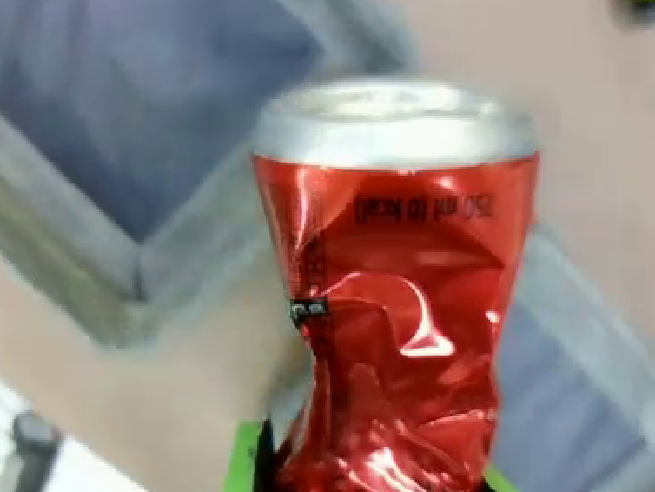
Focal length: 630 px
Would the surface at <327, 66> be more than 10 centimetres from the camera in this shot? Reply YES or NO. YES.
what depth is the dented red can at <398, 367> at 10.6 centimetres.
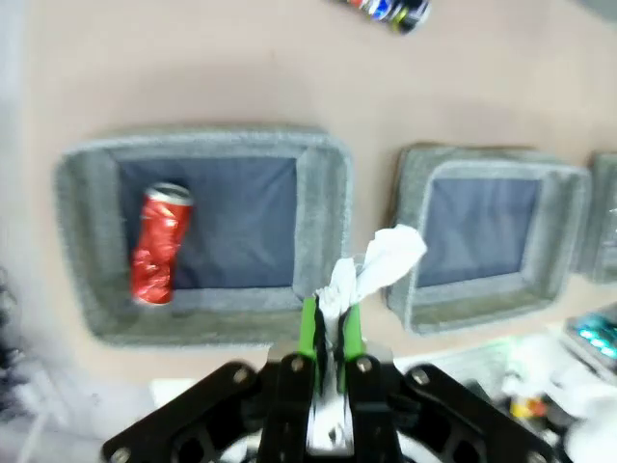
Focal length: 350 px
Would the paper ball at <371, 270> be more than 9 centimetres from the camera in this shot? Reply YES or NO. YES.
what depth is the surface at <227, 154> at 36.2 centimetres.
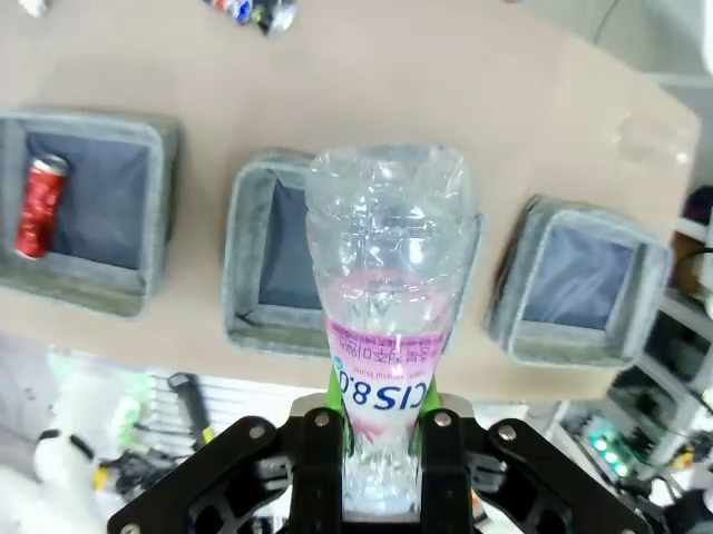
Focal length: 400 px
Would the bottle at <386, 289> be more than 5 centimetres from the camera in this shot? Reply YES or NO. YES.
what depth is the surface at <599, 102> at 49.3 centimetres.
